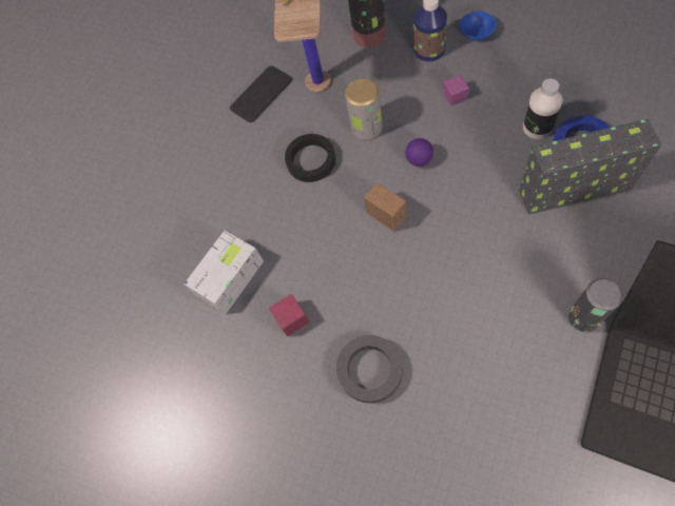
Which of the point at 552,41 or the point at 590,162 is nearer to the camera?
the point at 590,162

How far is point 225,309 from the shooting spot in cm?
110.7

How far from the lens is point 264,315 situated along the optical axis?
1.109 m

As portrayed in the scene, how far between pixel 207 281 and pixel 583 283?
68.2 centimetres

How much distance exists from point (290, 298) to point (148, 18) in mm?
867

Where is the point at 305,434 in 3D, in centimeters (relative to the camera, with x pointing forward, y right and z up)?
(101.3, -5.6, -31.4)

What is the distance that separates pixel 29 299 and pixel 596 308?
1.063 meters

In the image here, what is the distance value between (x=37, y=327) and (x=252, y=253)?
464mm

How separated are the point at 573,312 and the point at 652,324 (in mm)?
123

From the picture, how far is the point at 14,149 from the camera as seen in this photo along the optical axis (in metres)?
1.350

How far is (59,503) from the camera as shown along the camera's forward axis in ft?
3.348

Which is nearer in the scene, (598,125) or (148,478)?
(148,478)

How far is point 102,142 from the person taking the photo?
4.342 feet

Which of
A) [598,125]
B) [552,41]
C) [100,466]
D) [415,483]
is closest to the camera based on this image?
[415,483]

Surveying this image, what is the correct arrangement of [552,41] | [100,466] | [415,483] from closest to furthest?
[415,483], [100,466], [552,41]

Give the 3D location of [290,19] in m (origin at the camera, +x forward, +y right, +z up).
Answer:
(1.066, -0.085, 0.425)

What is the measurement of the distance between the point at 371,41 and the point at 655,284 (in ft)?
2.560

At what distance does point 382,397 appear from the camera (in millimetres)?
997

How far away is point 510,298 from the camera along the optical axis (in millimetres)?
1060

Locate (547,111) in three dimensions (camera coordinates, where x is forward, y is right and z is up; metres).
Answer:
(1.099, 0.394, 0.266)

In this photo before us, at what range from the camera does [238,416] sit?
1.040 metres

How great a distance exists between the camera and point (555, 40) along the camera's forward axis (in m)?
1.273
